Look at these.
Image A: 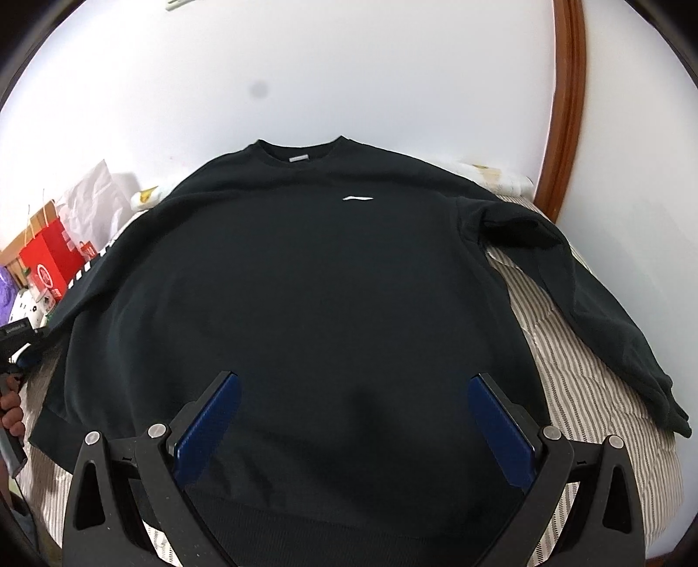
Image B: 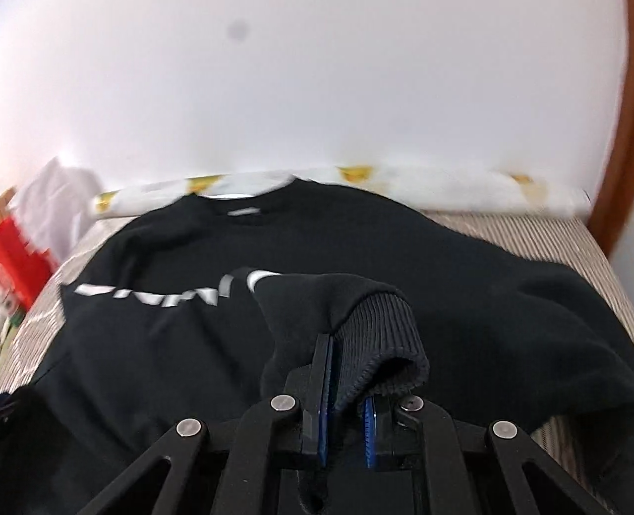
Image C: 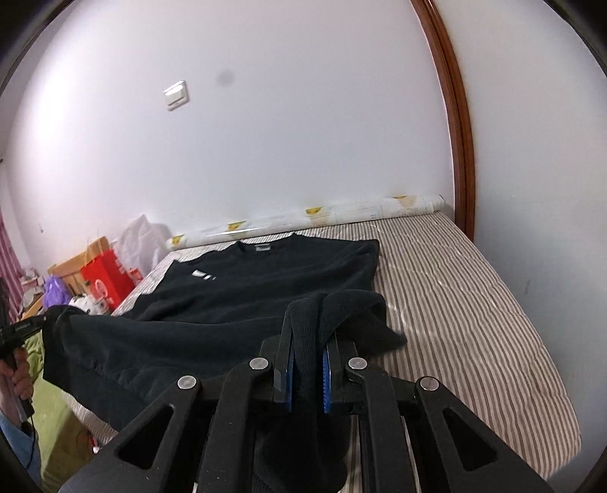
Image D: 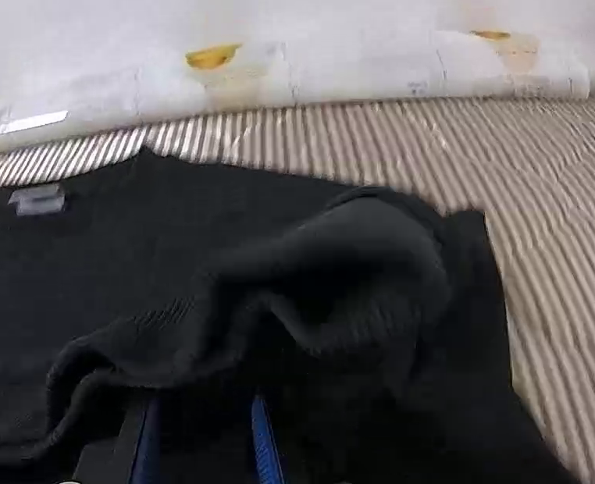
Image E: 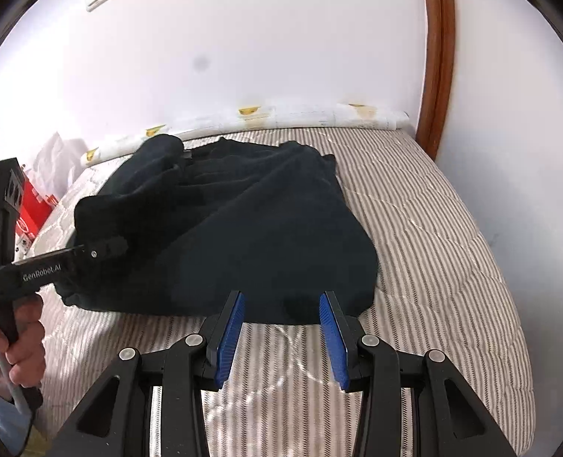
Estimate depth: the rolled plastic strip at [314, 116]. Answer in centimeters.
45.1cm

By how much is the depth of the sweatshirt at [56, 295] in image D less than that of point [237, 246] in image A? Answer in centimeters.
5.8cm

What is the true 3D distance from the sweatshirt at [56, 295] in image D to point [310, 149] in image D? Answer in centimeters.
19.5cm

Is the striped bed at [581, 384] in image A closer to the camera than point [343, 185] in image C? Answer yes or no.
Yes

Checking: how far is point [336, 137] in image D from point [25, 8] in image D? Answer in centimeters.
29.8cm

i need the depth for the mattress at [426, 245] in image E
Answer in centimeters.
23.6cm

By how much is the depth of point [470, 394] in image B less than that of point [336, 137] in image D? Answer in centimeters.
17.2cm

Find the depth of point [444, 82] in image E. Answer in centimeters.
34.4cm

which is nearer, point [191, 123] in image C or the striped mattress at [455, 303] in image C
The striped mattress at [455, 303] in image C

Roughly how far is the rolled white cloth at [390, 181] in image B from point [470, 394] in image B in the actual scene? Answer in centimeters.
30.5cm

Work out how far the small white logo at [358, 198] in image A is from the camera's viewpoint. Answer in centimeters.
38.8cm

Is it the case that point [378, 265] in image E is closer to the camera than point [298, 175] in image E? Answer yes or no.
Yes

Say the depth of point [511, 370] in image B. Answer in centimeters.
18.0cm

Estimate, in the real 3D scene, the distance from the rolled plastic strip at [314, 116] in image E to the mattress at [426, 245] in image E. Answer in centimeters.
35.2cm

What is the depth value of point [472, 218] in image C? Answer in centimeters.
55.6cm

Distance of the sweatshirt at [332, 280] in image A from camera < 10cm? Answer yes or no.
No

